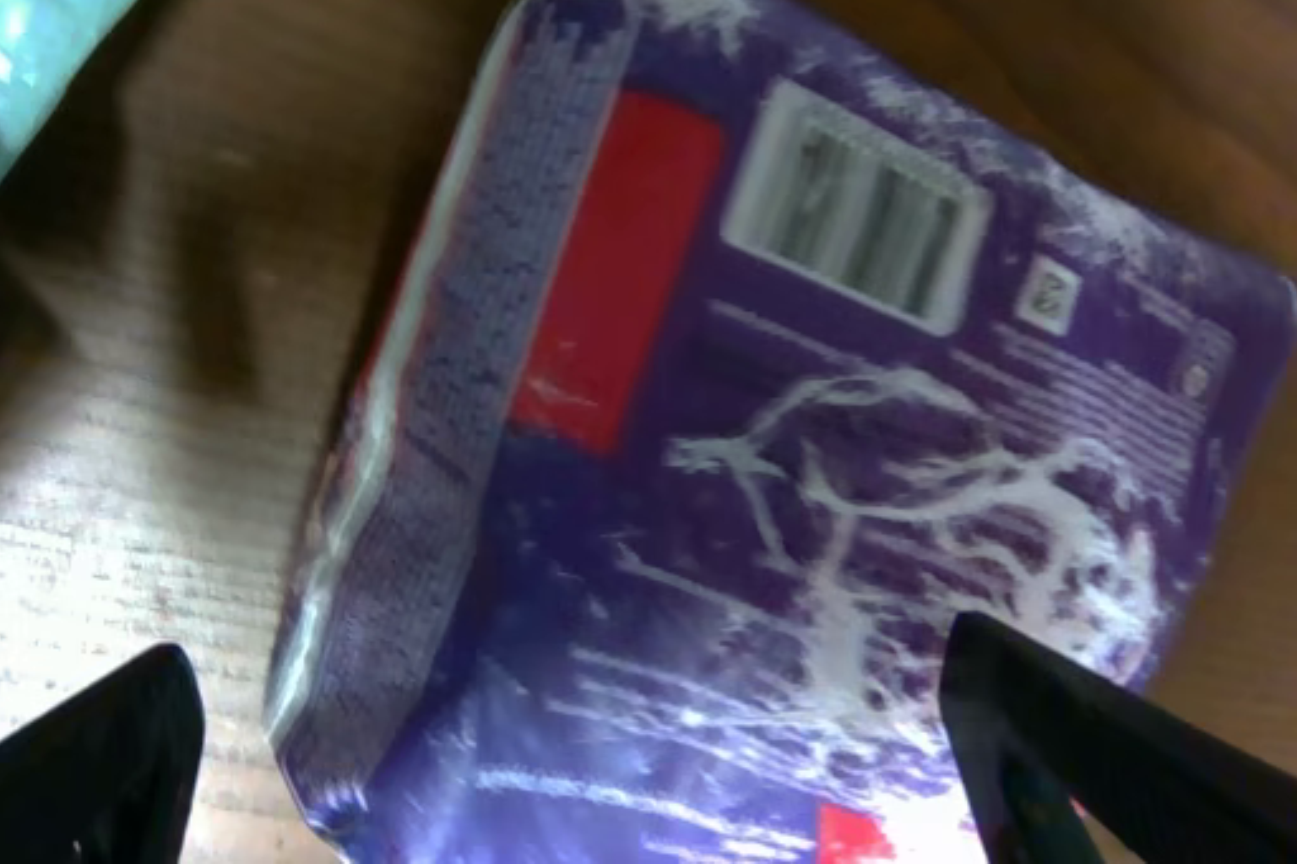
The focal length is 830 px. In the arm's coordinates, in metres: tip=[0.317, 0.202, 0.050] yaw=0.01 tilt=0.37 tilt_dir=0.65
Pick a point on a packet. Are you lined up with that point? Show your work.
Packet: pixel (819, 386)
Going straight down, the gripper lands at: (548, 706)
Gap right in the picture ≈ 0.032 m
Gap up in the picture ≈ 0.037 m
Picture right, in the arm's axes = (cos(yaw), sin(yaw)) = (cos(0.01), sin(0.01)) = (1.000, 0.010)
Picture up, in the arm's axes = (-sin(yaw), cos(yaw)) = (-0.010, 1.000)
Move = gap right × picture right + gap up × picture up = 0.032 × (1.000, 0.010) + 0.037 × (-0.010, 1.000) = (0.032, 0.037) m
New position = tip + move = (0.317, 0.202) + (0.032, 0.037) = (0.349, 0.239) m
Distance to move = √(0.032² + 0.037²) = 0.049 m
Lined up (within 0.02 m)? 0.049 ≥ 0.02, so no
